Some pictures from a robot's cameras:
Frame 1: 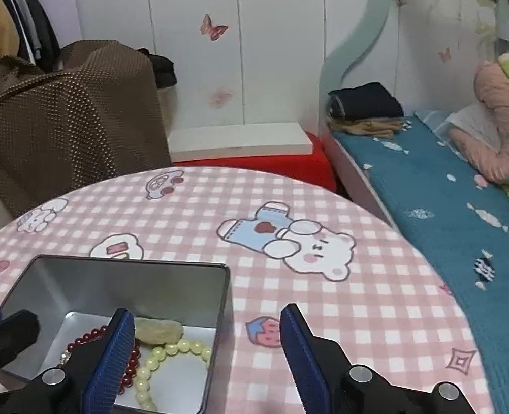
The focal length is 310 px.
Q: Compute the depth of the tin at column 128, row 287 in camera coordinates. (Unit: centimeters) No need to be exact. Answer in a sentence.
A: Measured from the camera, the tin at column 128, row 287 is 20 cm away.
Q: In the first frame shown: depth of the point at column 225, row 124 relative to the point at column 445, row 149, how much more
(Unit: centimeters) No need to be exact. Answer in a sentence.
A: Relative to the point at column 445, row 149, the point at column 225, row 124 is further back by 31 cm.
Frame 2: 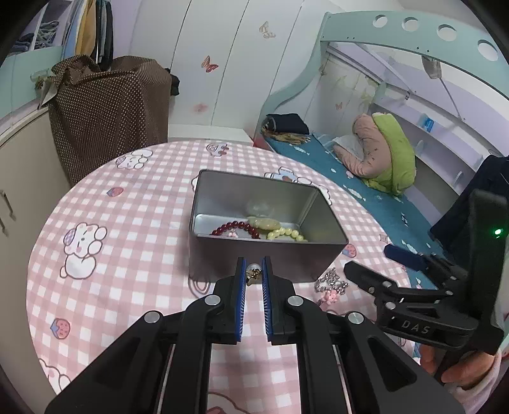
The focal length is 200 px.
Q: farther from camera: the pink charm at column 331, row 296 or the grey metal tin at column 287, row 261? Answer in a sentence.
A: Of the pink charm at column 331, row 296 and the grey metal tin at column 287, row 261, the one farther from the camera is the pink charm.
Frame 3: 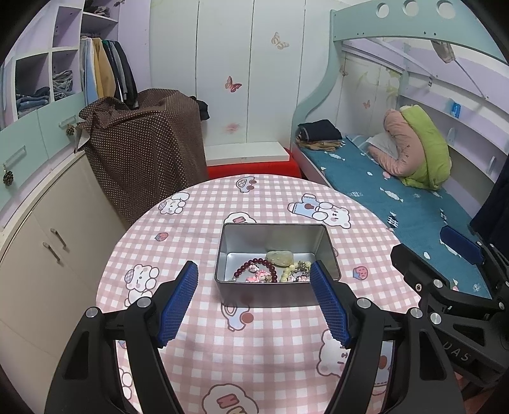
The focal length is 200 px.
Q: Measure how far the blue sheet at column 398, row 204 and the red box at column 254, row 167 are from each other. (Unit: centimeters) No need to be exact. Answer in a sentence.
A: The vector from the blue sheet at column 398, row 204 to the red box at column 254, row 167 has a length of 97 cm.
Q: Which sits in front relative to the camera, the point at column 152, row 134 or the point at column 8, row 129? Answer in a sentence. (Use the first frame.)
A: Comparing the point at column 152, row 134 and the point at column 8, row 129, the smaller distance from the camera belongs to the point at column 8, row 129.
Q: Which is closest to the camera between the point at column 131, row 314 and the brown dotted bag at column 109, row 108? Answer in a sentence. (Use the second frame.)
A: Of the two, the point at column 131, row 314 and the brown dotted bag at column 109, row 108, the one nearest the camera is the point at column 131, row 314.
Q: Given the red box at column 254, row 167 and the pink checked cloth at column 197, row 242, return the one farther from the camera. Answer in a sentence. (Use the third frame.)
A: Given the red box at column 254, row 167 and the pink checked cloth at column 197, row 242, the farther one from the lens is the red box.
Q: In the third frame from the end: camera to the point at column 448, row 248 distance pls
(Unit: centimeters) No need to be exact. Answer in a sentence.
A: The scene depth at the point at column 448, row 248 is 71 cm.
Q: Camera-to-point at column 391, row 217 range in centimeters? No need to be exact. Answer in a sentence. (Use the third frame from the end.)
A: The point at column 391, row 217 appears at a camera distance of 86 cm.
